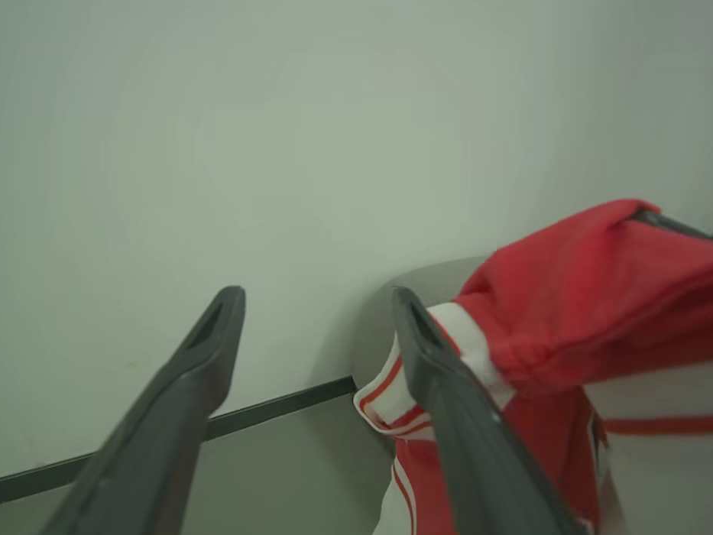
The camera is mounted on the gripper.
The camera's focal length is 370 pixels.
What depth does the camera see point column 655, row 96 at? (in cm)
About 92.2 centimetres
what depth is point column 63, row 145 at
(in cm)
About 36.9 centimetres
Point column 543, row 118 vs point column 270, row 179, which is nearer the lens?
Point column 270, row 179
